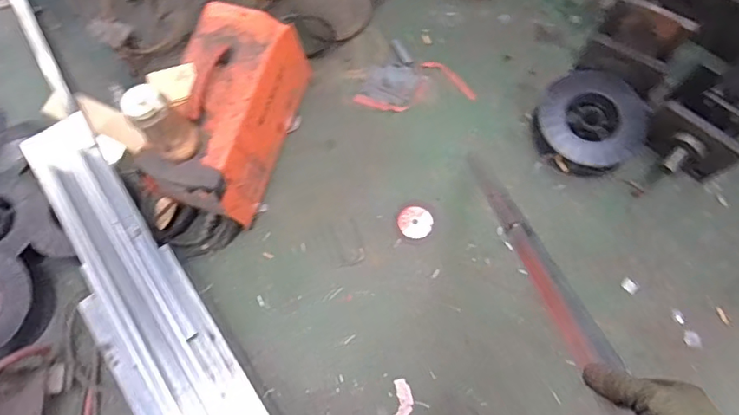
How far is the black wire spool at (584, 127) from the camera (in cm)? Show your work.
Endpoints: (532, 121), (650, 121)
Physical size ≈ 30.5 cm
Apparent size = 650 − 532 = 118 px
Focal length ≈ 520 px
Distance = focal length × physical size / apparent size = 520 × 30.5 / 118 = 134.4 cm
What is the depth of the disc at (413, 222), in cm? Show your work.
Endpoints: (396, 222), (433, 222)
Physical size ≈ 9.8 cm
Apparent size = 433 − 396 = 37 px
Distance = focal length × physical size / apparent size = 520 × 9.8 / 37 = 137.7 cm
